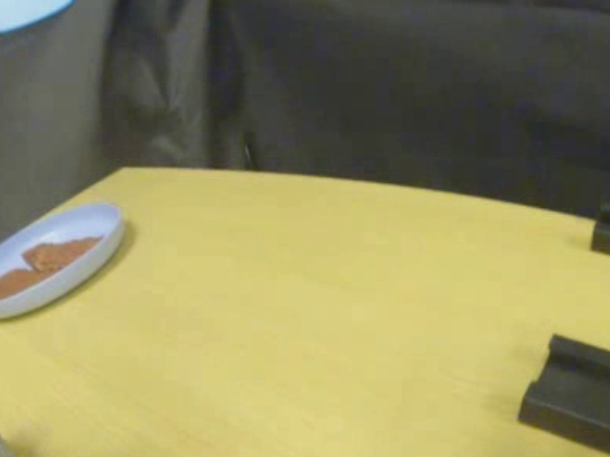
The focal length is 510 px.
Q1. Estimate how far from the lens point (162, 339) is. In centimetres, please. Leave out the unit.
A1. 36.1

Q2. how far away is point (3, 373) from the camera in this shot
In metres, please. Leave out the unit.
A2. 0.366

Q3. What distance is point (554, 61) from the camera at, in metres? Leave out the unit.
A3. 0.708

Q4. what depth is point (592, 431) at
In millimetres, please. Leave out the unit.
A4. 205

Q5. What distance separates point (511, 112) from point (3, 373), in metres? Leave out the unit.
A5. 0.822

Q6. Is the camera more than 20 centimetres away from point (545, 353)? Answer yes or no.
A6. Yes.

